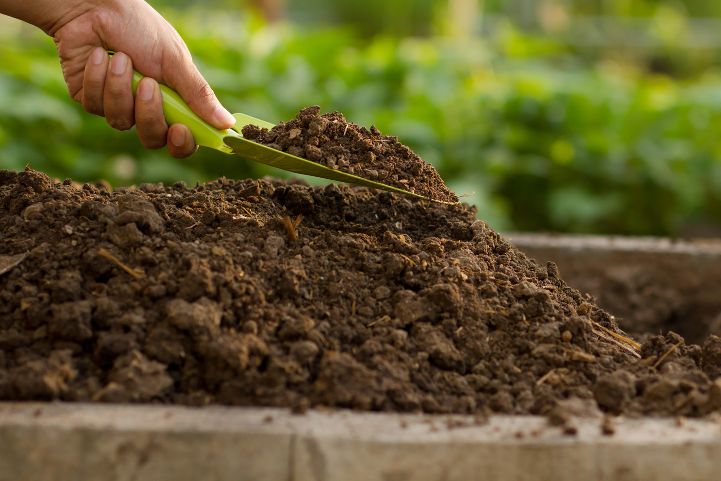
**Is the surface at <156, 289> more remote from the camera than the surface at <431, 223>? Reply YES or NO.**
NO

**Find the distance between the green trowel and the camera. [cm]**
~64.9 cm

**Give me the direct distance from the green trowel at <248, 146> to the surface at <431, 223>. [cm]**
~13.6 cm

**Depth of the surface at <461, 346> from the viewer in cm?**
~58.1 cm

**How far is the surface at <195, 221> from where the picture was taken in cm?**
~63.6 cm

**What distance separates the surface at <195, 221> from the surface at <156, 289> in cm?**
~7.8 cm

